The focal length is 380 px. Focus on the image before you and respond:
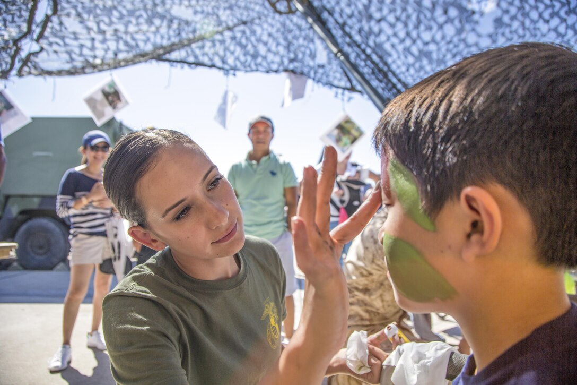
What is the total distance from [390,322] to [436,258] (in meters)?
1.55

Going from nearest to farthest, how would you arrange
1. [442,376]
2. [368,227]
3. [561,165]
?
[561,165] → [442,376] → [368,227]

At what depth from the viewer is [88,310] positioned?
417cm

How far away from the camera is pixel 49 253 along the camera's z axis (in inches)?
246

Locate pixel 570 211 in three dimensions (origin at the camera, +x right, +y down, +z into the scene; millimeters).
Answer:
(459, 31, 617)

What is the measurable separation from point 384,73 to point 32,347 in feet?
11.5

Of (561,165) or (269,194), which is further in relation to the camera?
(269,194)

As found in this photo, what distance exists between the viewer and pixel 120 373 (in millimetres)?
918

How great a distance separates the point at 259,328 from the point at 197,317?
23 cm

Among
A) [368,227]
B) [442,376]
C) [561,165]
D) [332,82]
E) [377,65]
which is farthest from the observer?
[332,82]

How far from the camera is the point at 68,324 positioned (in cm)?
276

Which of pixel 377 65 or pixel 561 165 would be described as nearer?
pixel 561 165

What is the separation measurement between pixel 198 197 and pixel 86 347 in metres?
2.74

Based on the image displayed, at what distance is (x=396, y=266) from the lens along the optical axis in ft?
2.35

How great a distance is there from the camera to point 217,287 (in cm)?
116

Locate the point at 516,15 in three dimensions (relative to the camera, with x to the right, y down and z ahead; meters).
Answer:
(1.46, -1.13, 2.43)

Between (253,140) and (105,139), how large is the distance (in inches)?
50.0

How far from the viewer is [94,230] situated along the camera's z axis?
3014 mm

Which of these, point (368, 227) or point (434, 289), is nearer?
point (434, 289)

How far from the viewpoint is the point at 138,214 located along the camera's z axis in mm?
1157

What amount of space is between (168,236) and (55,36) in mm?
2750

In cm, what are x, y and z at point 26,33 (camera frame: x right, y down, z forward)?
(-186, -112, 268)

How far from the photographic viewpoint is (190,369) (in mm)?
1030
